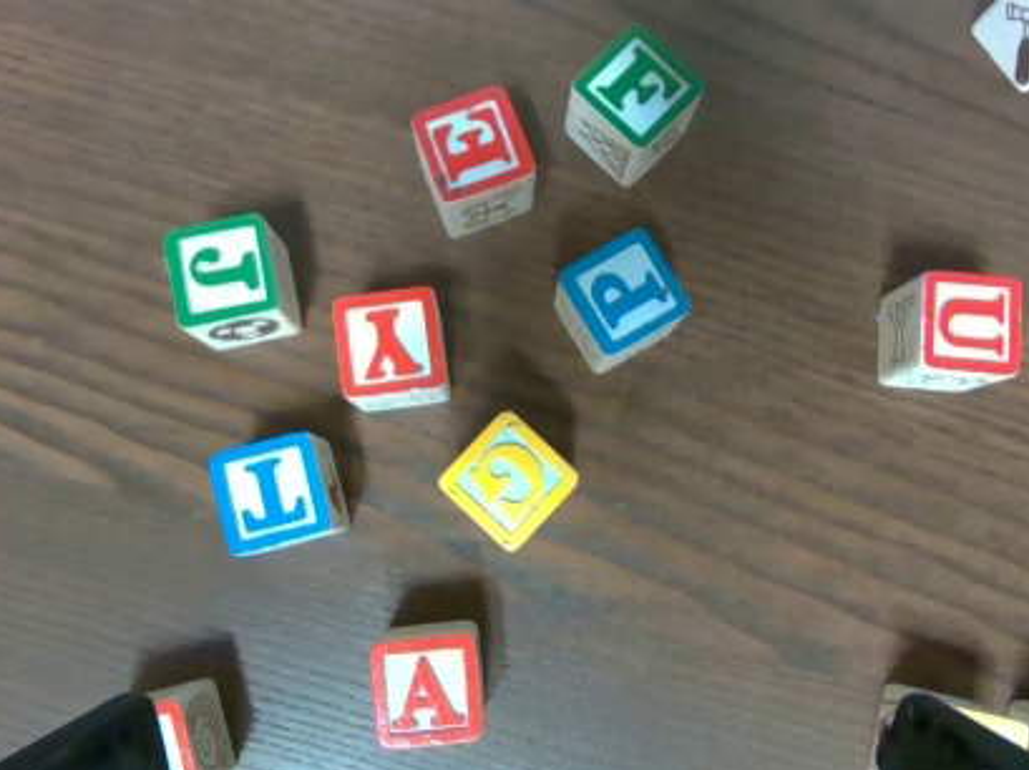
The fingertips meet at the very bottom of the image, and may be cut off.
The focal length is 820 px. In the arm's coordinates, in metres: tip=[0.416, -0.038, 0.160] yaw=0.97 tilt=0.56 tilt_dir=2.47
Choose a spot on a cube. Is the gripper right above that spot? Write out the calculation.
Cube: at (620, 290)
Spot straight below the gripper: (489, 614)
Gap right in the image: about 0.037 m
Gap up in the image: about 0.097 m
Image right, in the arm's axes = (cos(yaw), sin(yaw)) = (cos(0.97), sin(0.97)) = (0.565, 0.825)
Image up, in the arm's axes = (-sin(yaw), cos(yaw)) = (-0.825, 0.565)
Move = gap right * image right + gap up * image up = 0.037 * (0.565, 0.825) + 0.097 * (-0.825, 0.565) = (-0.059, 0.085) m
New position = tip + move = (0.416, -0.038) + (-0.059, 0.085) = (0.357, 0.047) m
Distance to move = sqrt((-0.059)^2 + 0.085^2) = 0.103 m
Lined up (within 0.02 m)? 0.103 >= 0.02, so no
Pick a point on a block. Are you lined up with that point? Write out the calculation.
Block: at (637, 89)
Spot straight below the gripper: (489, 614)
Gap right in the image: about 0.042 m
Gap up in the image: about 0.158 m
Image right, in the arm's axes = (cos(yaw), sin(yaw)) = (cos(0.97), sin(0.97)) = (0.565, 0.825)
Image up, in the arm's axes = (-sin(yaw), cos(yaw)) = (-0.825, 0.565)
Move = gap right * image right + gap up * image up = 0.042 * (0.565, 0.825) + 0.158 * (-0.825, 0.565) = (-0.107, 0.124) m
New position = tip + move = (0.416, -0.038) + (-0.107, 0.124) = (0.309, 0.086) m
Distance to move = sqrt((-0.107)^2 + 0.124^2) = 0.164 m
Lined up (within 0.02 m)? 0.164 >= 0.02, so no
